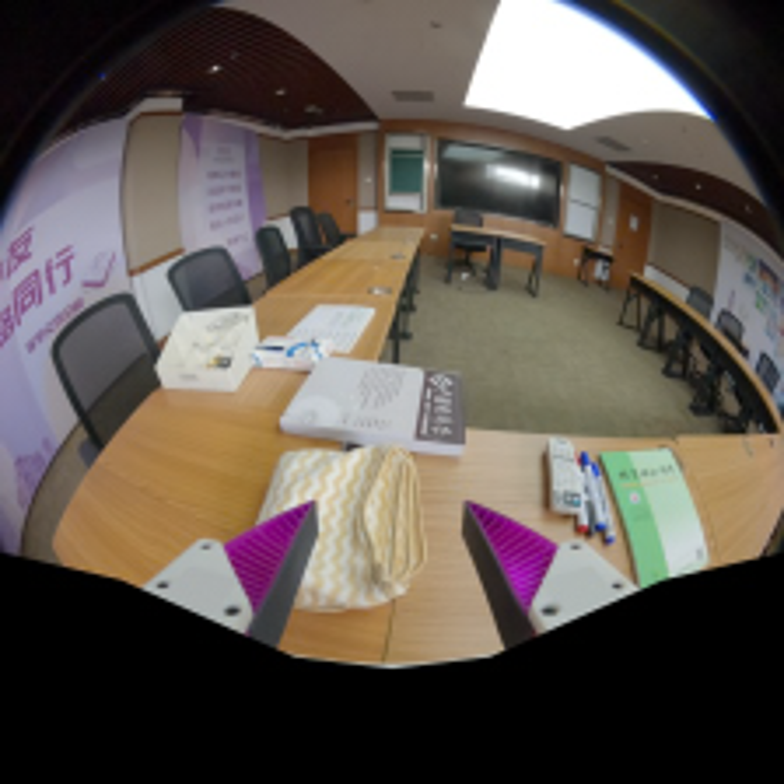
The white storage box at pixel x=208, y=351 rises 4.1 inches from the tabletop.
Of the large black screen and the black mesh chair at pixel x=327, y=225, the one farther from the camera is the large black screen.
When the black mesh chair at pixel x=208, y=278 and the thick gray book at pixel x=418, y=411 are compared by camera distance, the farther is the black mesh chair.
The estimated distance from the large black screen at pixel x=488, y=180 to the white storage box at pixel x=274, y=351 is 212.4 inches.
